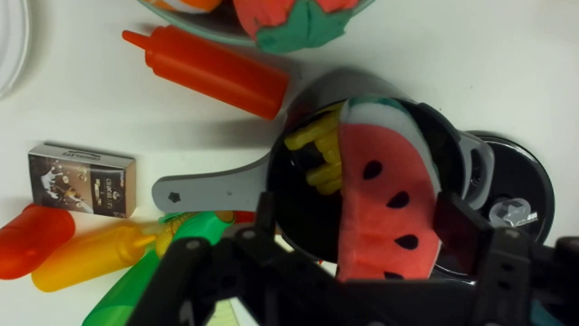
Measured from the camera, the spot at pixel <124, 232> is 28.4 cm away.
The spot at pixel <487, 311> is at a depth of 7.5 cm.
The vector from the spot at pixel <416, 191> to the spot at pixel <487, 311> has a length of 8.8 cm.
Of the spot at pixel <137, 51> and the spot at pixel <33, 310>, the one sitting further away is the spot at pixel <33, 310>.
